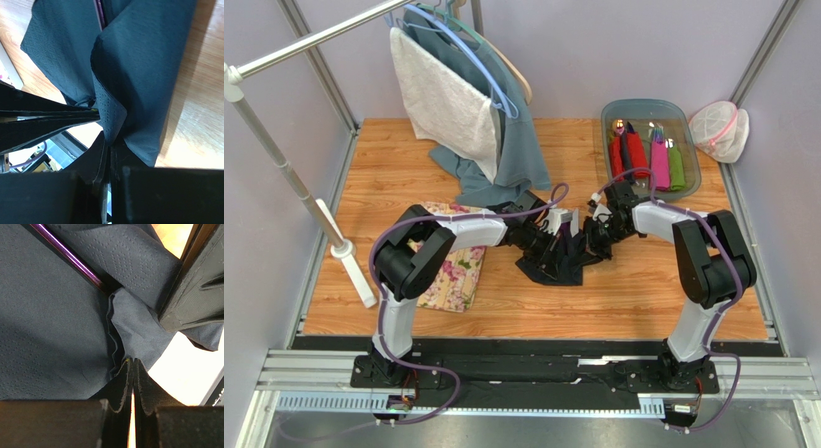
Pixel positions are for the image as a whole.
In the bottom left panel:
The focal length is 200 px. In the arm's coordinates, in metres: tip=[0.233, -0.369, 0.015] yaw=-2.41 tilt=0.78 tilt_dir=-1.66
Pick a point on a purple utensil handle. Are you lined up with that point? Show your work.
Purple utensil handle: at (72, 259)
Spot straight below the gripper: (129, 361)
Gap right in the picture ≈ -0.039 m
Gap up in the picture ≈ 0.072 m
Picture right, in the arm's axes = (cos(yaw), sin(yaw)) = (cos(-2.41), sin(-2.41)) = (-0.744, -0.668)
Picture up, in the arm's axes = (-sin(yaw), cos(yaw)) = (0.668, -0.744)
Move = gap right * picture right + gap up * picture up = -0.039 * (-0.744, -0.668) + 0.072 * (0.668, -0.744) = (0.077, -0.028) m
Goal = tip + move = (0.233, -0.369) + (0.077, -0.028) = (0.310, -0.397) m
Distance to move = sqrt(0.077^2 + (-0.028)^2) = 0.082 m
Lined up (within 0.02 m)? 0.082 >= 0.02, so no
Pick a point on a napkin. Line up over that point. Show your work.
Napkin: at (26, 317)
Spot straight below the gripper: (129, 361)
Gap right in the picture ≈ -0.064 m
Gap up in the picture ≈ 0.045 m
Picture right, in the arm's axes = (cos(yaw), sin(yaw)) = (cos(-2.41), sin(-2.41)) = (-0.744, -0.668)
Picture up, in the arm's axes = (-sin(yaw), cos(yaw)) = (0.668, -0.744)
Move = gap right * picture right + gap up * picture up = -0.064 * (-0.744, -0.668) + 0.045 * (0.668, -0.744) = (0.078, 0.009) m
Goal = tip + move = (0.233, -0.369) + (0.078, 0.009) = (0.311, -0.360) m
Distance to move = sqrt(0.078^2 + 0.009^2) = 0.079 m
Lined up before the move (within 0.02 m)? 0.079 >= 0.02, so no
